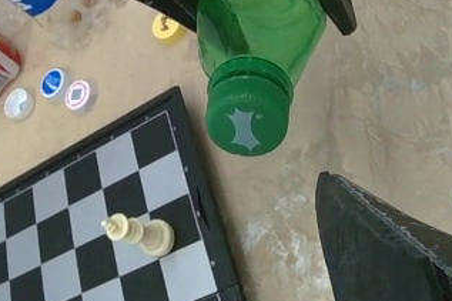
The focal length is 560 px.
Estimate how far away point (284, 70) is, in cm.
21.3
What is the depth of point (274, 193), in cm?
38.3
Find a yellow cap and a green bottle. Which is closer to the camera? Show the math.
Yellow cap: at (166, 36), depth ≈ 47.7 cm
Green bottle: at (261, 22), depth ≈ 21.9 cm
Compare the depths: 21.9 < 47.7
Closer: green bottle
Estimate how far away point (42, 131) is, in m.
0.53
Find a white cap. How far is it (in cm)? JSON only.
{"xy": [20, 101], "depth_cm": 54.9}
